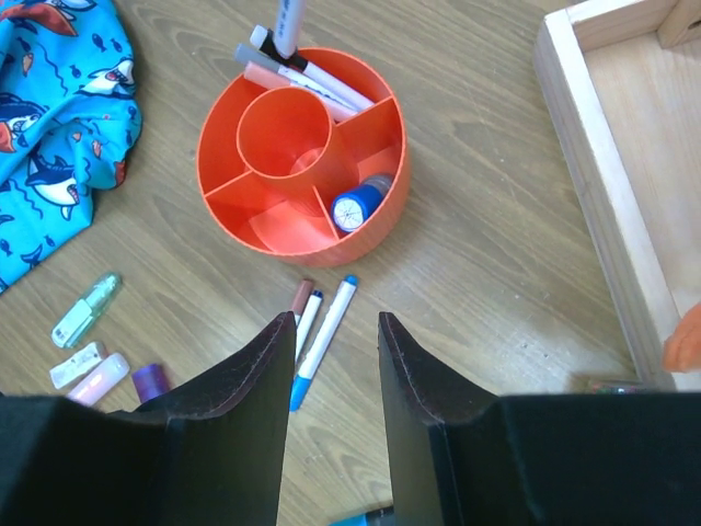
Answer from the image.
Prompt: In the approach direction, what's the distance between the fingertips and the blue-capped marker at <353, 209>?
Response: Something like 128 millimeters.

